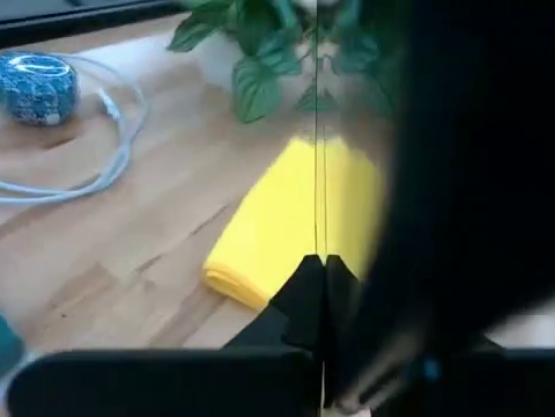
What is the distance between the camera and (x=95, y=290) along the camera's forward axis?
26.6 cm

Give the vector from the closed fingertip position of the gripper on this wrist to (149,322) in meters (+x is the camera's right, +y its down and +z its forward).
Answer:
(-0.105, 0.058, 0.153)

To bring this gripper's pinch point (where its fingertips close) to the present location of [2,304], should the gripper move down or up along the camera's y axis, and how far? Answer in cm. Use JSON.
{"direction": "down", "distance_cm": 4.0}

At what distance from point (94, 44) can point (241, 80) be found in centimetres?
21.4

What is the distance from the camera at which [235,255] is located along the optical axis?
1.004ft

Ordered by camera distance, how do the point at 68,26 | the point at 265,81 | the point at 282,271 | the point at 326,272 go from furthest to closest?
the point at 68,26 > the point at 265,81 > the point at 282,271 > the point at 326,272

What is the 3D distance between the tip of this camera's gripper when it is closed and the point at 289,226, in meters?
0.238

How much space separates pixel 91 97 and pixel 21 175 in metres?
0.123

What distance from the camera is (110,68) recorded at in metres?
0.439

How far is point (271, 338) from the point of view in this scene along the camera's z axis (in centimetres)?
6.2

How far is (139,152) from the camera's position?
0.366m

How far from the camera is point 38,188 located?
12.17 inches

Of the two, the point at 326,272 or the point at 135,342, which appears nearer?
the point at 326,272

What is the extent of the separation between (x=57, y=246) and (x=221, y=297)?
4.84 inches

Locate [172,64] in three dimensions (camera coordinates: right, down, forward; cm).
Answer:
(-13.1, -18.1, 48.3)

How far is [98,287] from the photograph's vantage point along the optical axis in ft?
0.879

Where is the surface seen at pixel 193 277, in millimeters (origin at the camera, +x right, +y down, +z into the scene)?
(-64, 53, 293)

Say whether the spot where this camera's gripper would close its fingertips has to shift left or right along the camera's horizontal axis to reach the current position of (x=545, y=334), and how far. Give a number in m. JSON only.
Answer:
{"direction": "right", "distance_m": 0.241}

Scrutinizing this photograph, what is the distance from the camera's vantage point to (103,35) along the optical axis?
0.475 m

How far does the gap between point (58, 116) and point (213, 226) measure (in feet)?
0.562

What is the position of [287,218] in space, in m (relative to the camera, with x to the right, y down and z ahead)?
(0.010, 0.009, 0.353)

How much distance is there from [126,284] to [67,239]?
0.057 meters

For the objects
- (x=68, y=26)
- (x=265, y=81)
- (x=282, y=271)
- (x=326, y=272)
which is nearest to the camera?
(x=326, y=272)

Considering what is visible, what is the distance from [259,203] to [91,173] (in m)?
0.147

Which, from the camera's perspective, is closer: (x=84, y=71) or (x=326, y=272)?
(x=326, y=272)

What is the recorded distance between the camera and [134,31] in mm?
504

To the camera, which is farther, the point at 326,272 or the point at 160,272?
the point at 160,272
